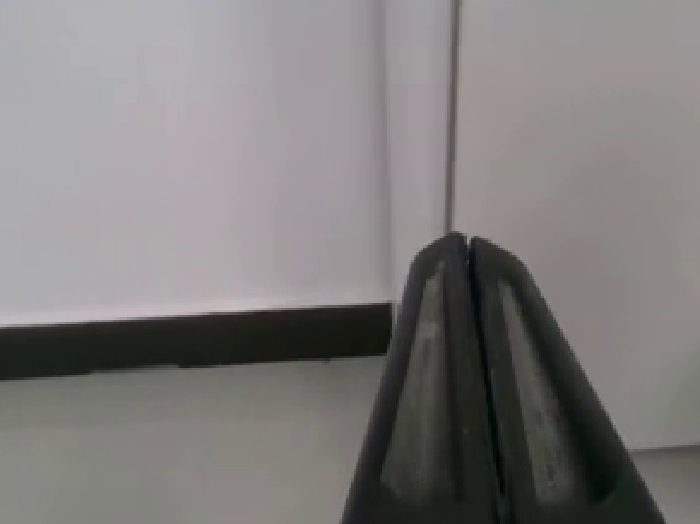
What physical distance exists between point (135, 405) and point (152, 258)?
13.9 cm

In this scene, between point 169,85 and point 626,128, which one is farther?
point 169,85

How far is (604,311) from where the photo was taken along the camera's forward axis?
0.46 meters

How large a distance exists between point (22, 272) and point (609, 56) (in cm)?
54.4

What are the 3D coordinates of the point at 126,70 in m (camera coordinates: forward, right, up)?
(0.615, -0.168, 0.144)

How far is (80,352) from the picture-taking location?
29.59 inches

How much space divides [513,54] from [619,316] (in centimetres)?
18.4

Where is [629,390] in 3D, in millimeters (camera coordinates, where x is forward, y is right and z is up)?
(504, 184, -85)

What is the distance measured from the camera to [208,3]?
1.938ft

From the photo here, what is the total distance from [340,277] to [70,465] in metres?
0.28

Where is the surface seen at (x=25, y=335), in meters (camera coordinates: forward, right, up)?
(0.739, -0.296, -0.068)

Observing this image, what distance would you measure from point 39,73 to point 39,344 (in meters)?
0.26

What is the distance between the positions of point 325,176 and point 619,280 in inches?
11.76

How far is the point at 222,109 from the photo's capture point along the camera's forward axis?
63.7 cm

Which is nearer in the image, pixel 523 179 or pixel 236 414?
pixel 523 179

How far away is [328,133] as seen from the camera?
65.5cm

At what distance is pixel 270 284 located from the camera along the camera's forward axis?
0.73m

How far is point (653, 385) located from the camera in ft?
1.65

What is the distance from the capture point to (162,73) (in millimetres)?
618

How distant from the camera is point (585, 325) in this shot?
469 mm

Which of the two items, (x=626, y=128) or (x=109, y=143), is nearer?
(x=626, y=128)
